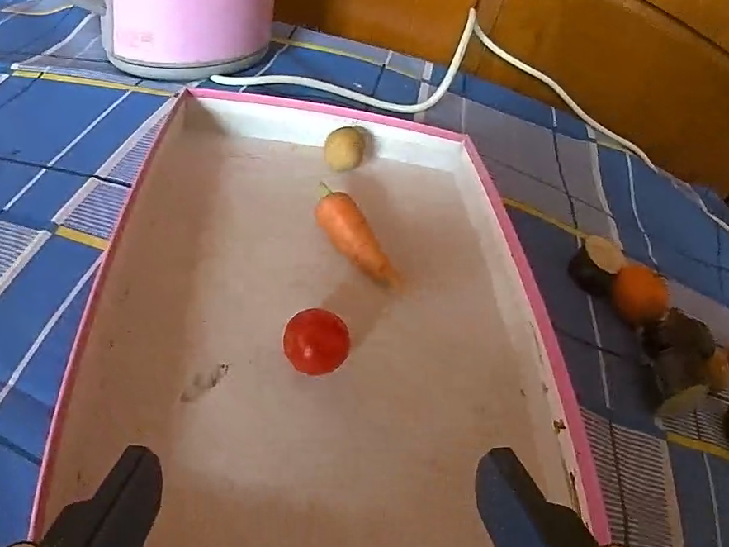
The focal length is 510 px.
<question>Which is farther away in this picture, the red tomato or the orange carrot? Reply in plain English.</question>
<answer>When the red tomato and the orange carrot are compared by camera distance, the farther is the orange carrot.</answer>
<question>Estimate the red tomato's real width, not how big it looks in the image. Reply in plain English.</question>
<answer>The physical width of the red tomato comes out to 26 mm.</answer>
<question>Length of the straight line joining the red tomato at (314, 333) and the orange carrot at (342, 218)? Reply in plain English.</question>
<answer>The segment joining the red tomato at (314, 333) and the orange carrot at (342, 218) has a length of 78 mm.</answer>
